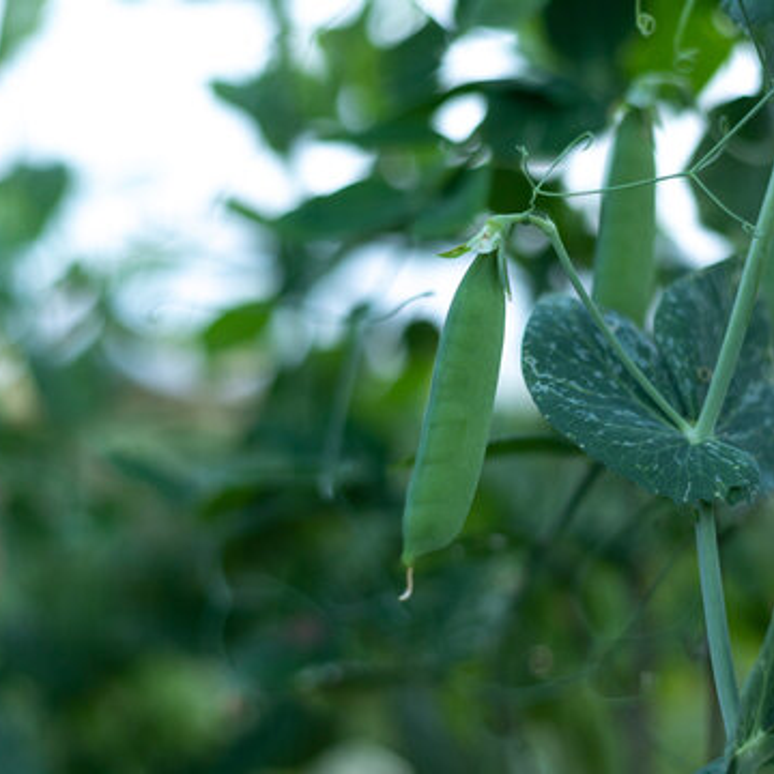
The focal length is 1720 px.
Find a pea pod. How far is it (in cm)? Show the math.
Location: (456, 411)
Edge pixels: (411, 566), (491, 252)
Size in pixels = sqrt((491 - 411)^2 + (566 - 252)^2) = 324 px
Physical size: about 7.0 cm
Depth = focal length * physical size / size in pixels = 1720 * 7.0 / 324 = 37.2 cm
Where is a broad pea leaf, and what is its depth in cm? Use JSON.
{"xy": [678, 377], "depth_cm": 41.8}
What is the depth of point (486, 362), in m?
0.373
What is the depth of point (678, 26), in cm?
53.3
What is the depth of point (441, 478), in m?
0.377
